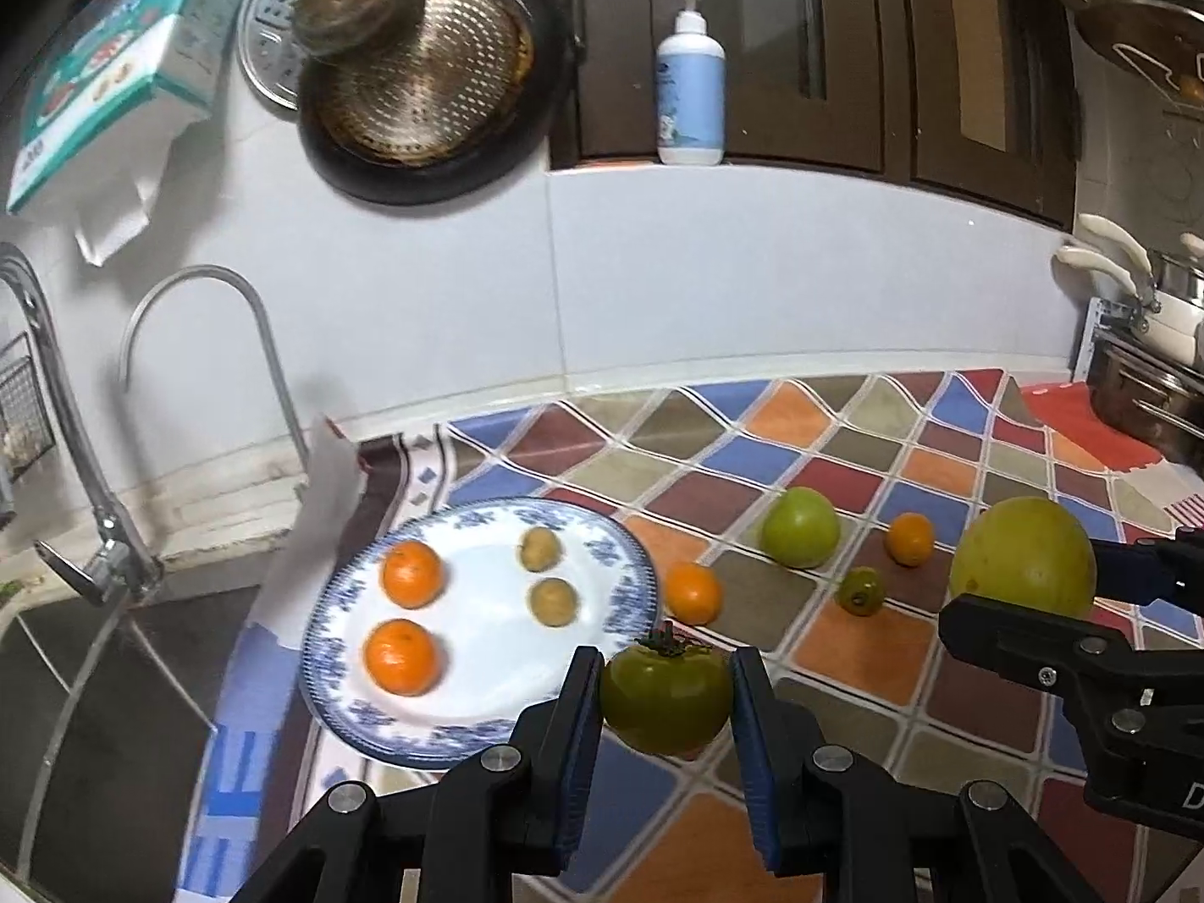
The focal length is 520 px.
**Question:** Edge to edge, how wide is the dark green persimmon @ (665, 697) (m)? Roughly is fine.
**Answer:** roughly 0.03m

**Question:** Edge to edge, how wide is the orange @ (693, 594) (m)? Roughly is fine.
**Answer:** roughly 0.03m

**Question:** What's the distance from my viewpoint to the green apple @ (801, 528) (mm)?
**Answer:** roughly 299mm

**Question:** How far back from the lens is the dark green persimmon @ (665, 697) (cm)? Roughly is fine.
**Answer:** roughly 10cm

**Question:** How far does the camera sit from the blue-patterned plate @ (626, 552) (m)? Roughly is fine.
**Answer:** roughly 0.32m

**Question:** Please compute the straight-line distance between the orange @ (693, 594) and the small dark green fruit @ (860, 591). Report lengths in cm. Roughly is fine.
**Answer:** roughly 9cm

